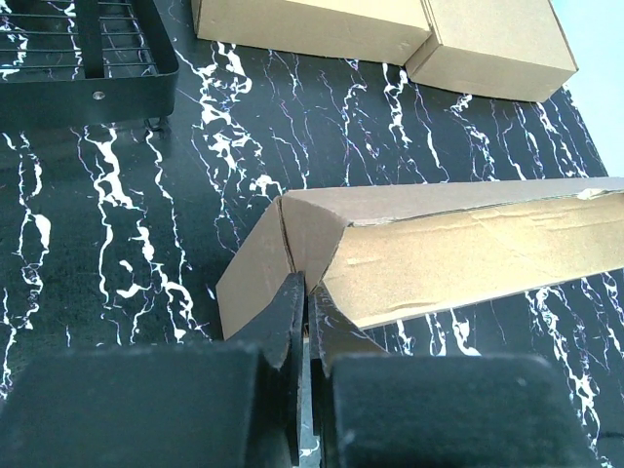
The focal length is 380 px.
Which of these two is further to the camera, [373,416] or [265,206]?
[265,206]

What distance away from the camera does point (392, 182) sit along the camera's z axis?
42.6 cm

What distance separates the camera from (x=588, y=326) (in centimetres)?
47.9

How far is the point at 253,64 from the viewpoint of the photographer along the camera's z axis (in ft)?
1.319

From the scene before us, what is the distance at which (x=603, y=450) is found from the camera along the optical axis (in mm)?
426

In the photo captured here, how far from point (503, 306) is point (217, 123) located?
370mm

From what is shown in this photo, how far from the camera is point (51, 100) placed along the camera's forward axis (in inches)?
10.12

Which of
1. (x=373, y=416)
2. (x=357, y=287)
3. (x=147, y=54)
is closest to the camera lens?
(x=373, y=416)

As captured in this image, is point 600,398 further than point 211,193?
Yes

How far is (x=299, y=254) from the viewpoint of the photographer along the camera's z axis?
14.5 centimetres

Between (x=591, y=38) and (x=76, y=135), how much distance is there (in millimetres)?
807

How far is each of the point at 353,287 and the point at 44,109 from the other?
9.83 inches

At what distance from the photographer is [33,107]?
0.256 meters

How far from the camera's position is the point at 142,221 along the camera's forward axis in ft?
1.022

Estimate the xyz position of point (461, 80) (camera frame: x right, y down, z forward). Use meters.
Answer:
(0.196, -0.208, 0.499)

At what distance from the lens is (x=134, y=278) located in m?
0.296

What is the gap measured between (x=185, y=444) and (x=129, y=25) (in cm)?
42.8

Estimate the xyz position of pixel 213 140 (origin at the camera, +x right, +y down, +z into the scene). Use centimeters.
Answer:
(-9.5, -9.1, 35.8)

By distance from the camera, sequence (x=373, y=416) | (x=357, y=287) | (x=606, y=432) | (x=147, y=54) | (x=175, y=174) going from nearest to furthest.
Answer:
(x=373, y=416) → (x=357, y=287) → (x=175, y=174) → (x=147, y=54) → (x=606, y=432)

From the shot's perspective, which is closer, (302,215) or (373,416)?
(373,416)

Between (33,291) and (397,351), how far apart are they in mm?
306

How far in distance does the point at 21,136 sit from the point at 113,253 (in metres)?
0.116

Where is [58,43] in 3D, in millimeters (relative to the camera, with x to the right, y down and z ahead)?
(-222, -170, 329)
